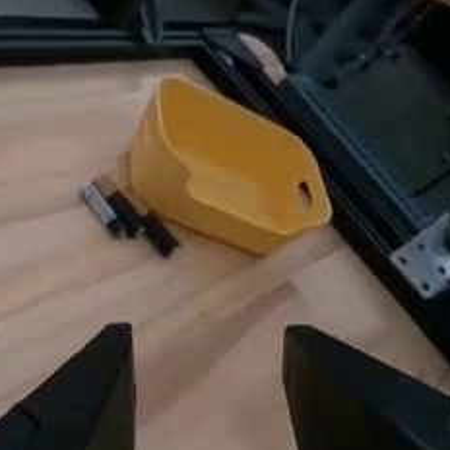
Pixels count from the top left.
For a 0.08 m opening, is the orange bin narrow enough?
no
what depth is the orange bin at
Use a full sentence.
The distance between the camera and the orange bin comes out to 0.534 m.
